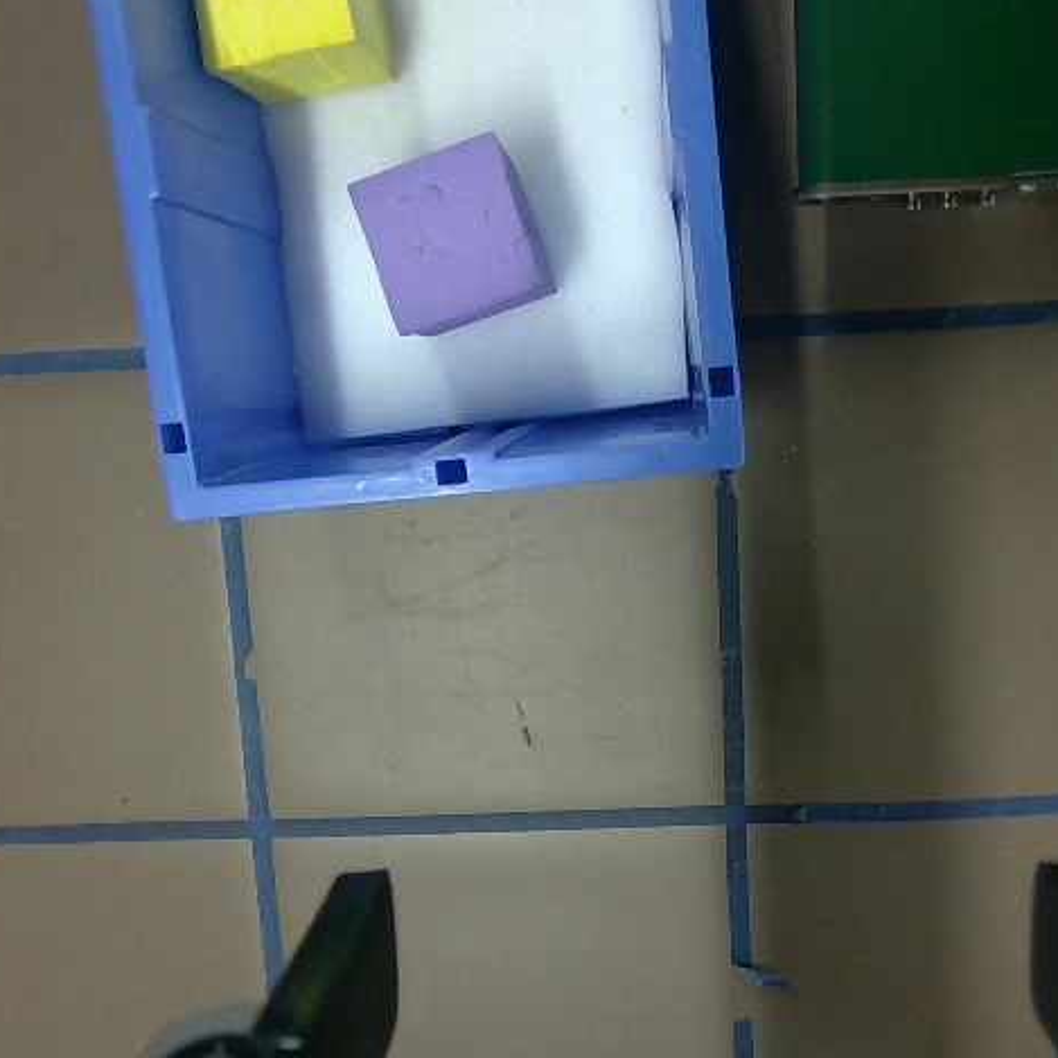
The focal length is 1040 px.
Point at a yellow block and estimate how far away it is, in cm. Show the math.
Position in the image: (289, 37)
Opposite edges: (201, 38), (389, 38)
Size in the image = 389 - 201 = 188 px
Actual size ≈ 7.2 cm
Distance = focal length * actual size / size in the image = 1040 * 7.2 / 188 = 39.8 cm
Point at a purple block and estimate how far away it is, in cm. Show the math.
Position in the image: (445, 217)
Opposite edges: (423, 157), (480, 317)
Size in the image = sqrt((480 - 423)^2 + (317 - 157)^2) = 170 px
Actual size ≈ 6.3 cm
Distance = focal length * actual size / size in the image = 1040 * 6.3 / 170 = 38.5 cm
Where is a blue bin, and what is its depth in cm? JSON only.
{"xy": [195, 172], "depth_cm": 37.5}
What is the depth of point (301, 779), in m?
0.521
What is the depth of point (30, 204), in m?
0.484
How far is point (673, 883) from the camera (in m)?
0.519
